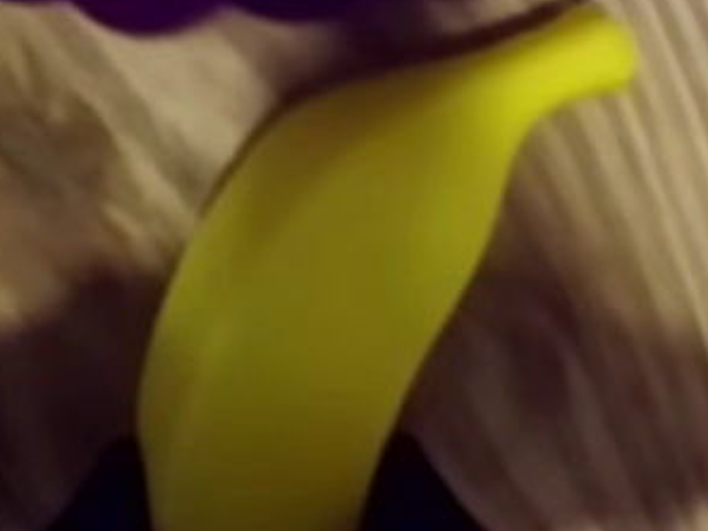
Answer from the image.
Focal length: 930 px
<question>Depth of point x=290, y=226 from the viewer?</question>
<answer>~10.5 cm</answer>
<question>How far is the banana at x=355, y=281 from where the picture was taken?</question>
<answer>~10.8 cm</answer>
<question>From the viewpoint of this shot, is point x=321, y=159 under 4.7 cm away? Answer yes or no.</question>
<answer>No</answer>
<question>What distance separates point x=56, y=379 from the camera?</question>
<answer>~13.1 cm</answer>
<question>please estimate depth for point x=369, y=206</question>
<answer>~10.7 cm</answer>
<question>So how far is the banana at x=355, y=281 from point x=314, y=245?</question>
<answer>~0.6 cm</answer>
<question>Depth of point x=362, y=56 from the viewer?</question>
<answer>~12.2 cm</answer>
